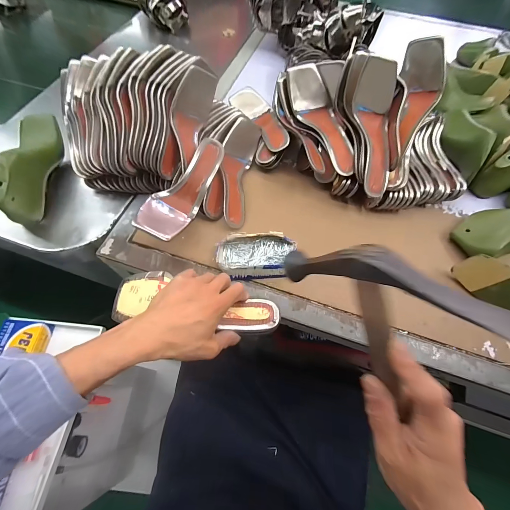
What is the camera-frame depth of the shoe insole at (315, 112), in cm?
50.5
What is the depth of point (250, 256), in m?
0.43
